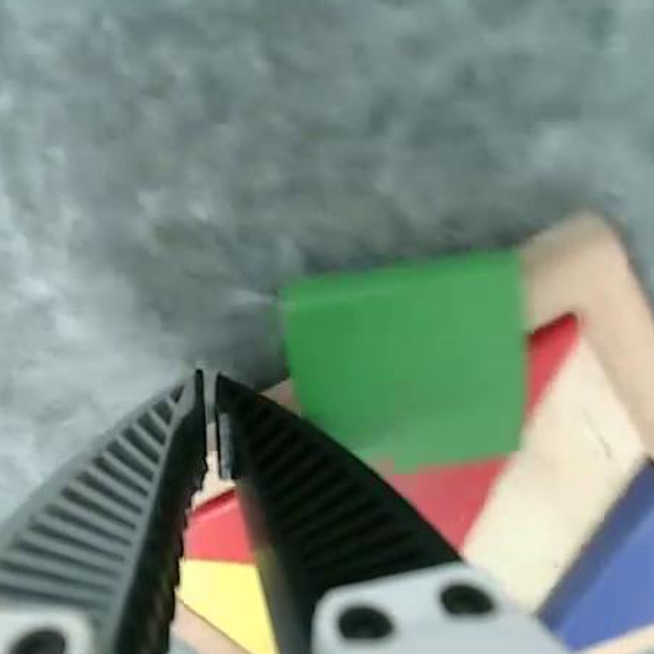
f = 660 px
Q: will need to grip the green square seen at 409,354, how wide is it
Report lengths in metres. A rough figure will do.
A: I'd say 0.04 m.
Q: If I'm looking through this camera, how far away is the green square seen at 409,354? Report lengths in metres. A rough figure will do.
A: 0.11 m from the camera.
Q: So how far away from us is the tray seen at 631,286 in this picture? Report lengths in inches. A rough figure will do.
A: I'd say 4 in.
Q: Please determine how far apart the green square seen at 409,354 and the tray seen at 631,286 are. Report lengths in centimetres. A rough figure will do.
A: The distance is about 4 cm.
